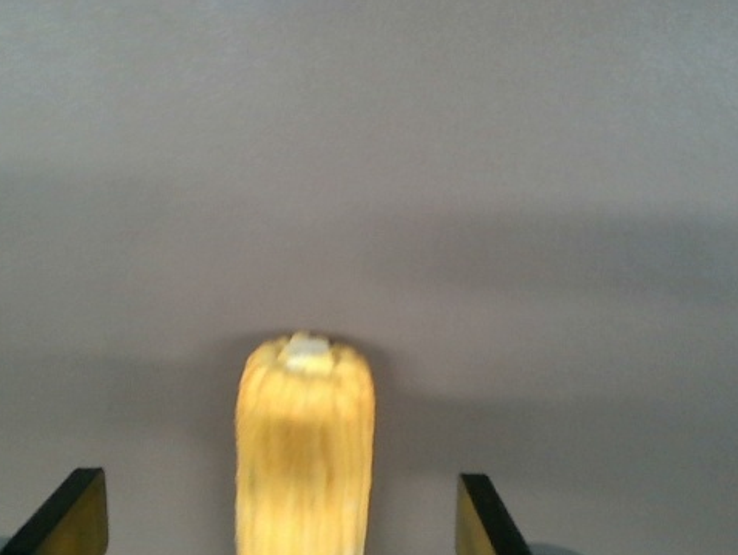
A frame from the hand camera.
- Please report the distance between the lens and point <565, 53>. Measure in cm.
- 21.3 cm from the camera.
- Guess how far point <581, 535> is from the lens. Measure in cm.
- Roughly 26.1 cm.
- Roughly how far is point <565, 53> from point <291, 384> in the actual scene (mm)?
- Estimated: 150 mm.
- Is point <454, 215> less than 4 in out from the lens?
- Nope.
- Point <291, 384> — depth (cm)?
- About 20.3 cm.
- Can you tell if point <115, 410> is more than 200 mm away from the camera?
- Yep.
